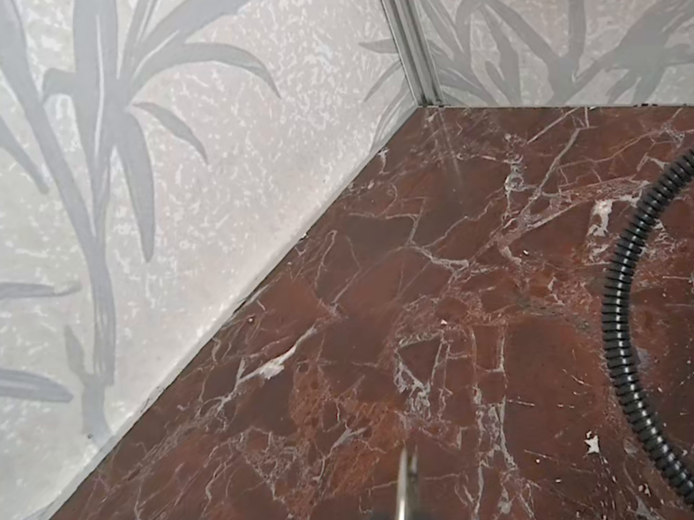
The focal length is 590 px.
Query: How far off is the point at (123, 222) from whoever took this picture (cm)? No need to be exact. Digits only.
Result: 60
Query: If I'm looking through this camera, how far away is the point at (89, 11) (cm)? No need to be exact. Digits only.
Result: 55
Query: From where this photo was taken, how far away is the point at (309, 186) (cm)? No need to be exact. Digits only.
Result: 77
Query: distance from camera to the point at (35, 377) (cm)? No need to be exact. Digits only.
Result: 56
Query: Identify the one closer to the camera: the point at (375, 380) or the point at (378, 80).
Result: point at (375, 380)
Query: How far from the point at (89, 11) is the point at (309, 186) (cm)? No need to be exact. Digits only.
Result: 31
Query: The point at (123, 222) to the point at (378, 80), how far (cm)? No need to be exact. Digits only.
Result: 41
